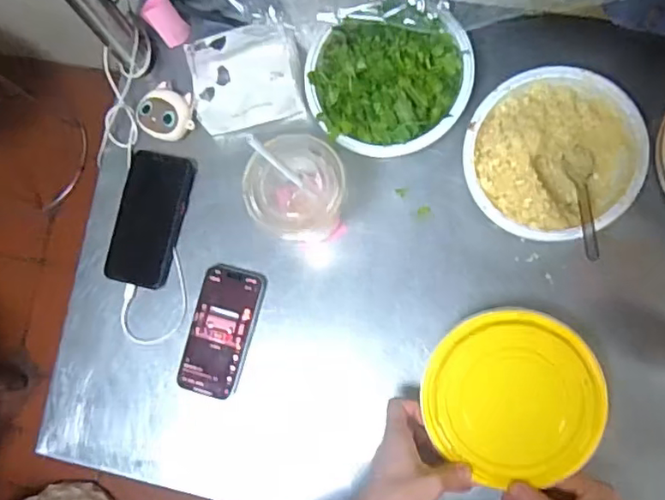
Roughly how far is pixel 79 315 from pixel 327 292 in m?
0.304

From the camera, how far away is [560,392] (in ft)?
1.764

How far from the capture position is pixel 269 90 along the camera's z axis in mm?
662

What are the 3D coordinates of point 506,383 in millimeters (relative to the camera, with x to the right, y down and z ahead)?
(166, 129, 546)

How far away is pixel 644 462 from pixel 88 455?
2.053 ft

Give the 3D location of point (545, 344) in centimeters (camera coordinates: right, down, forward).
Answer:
(20.2, 9.0, 54.6)

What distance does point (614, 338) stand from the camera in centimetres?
62.2

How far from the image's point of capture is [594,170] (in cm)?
62.5

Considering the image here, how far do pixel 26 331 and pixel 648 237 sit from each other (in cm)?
151.3

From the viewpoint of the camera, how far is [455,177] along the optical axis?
65.1 cm

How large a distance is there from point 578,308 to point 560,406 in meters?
0.132

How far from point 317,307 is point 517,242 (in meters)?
0.229

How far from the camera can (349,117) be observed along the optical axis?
2.035ft

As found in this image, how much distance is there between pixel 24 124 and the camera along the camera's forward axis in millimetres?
1628

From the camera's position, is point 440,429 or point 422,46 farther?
point 422,46

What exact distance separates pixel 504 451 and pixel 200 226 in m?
0.412

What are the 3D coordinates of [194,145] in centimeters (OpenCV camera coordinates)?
(-16.4, -12.1, 70.4)

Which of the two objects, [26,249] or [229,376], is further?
[26,249]

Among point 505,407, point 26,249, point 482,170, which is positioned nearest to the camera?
point 505,407

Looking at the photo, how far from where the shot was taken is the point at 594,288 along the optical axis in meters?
0.623

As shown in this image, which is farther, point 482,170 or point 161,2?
point 161,2

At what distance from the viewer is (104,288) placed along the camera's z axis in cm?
69.0

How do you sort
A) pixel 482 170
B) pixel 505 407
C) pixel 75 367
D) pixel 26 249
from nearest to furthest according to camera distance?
pixel 505 407
pixel 482 170
pixel 75 367
pixel 26 249
